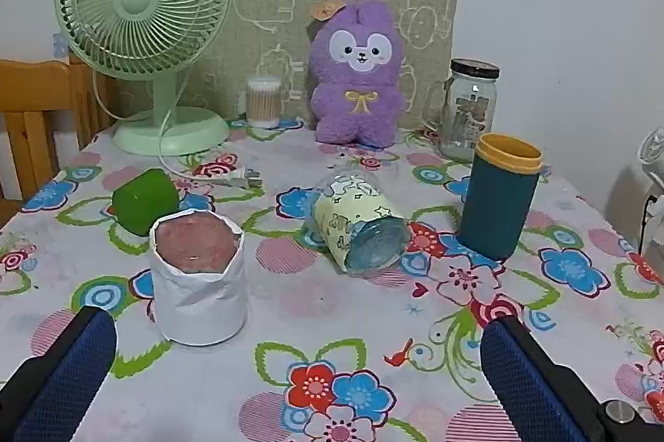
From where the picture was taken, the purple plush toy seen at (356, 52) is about 61.8 centimetres away.
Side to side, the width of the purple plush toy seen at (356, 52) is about 12.4 centimetres.
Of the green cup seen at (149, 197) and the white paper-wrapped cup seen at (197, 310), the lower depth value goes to the white paper-wrapped cup.
